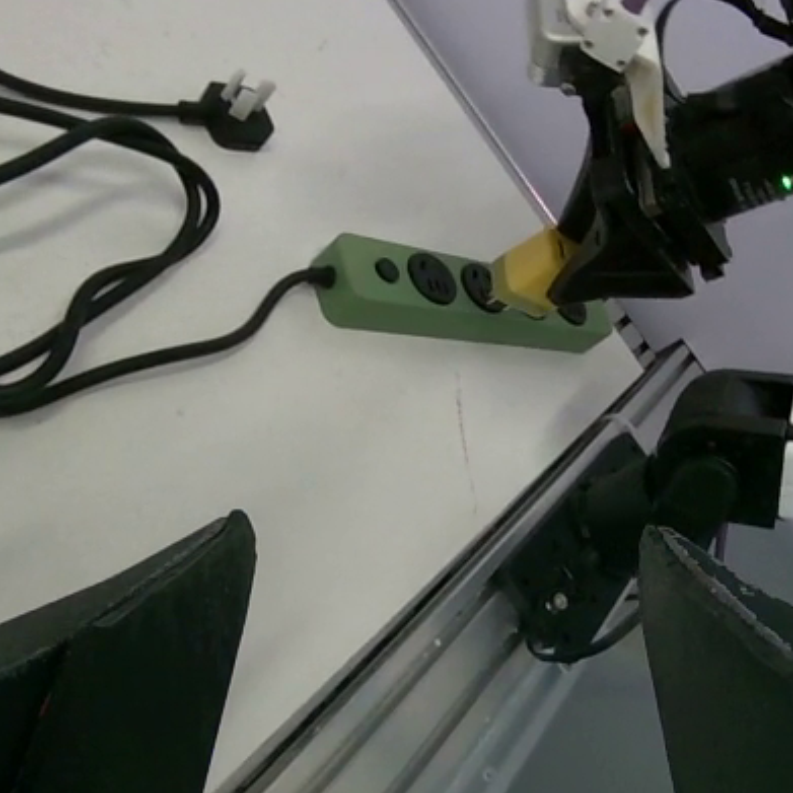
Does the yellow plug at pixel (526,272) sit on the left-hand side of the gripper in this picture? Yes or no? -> no
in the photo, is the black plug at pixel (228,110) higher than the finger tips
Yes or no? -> Yes.
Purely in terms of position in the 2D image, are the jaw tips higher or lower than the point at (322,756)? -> In the 2D image, the jaw tips appear higher than the point at (322,756).
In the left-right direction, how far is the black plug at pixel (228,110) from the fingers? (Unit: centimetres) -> 14 centimetres to the left, roughly.
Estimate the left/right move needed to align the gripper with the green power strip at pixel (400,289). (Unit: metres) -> Should be 0.04 metres to the left.
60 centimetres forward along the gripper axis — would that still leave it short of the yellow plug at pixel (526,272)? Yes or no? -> no
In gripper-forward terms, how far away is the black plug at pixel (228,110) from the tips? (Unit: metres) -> Roughly 0.35 metres ahead of the tips.
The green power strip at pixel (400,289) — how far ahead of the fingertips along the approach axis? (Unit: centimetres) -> It's 28 centimetres.
